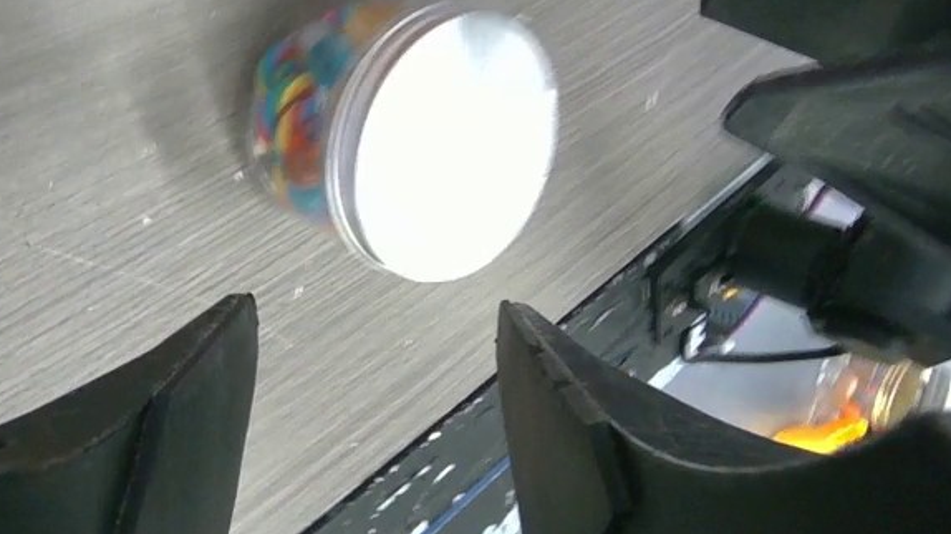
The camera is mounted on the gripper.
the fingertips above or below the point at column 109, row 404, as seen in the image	above
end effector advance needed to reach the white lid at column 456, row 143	6.9 centimetres
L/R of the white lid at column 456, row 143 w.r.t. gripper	right
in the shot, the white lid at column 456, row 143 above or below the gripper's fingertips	above
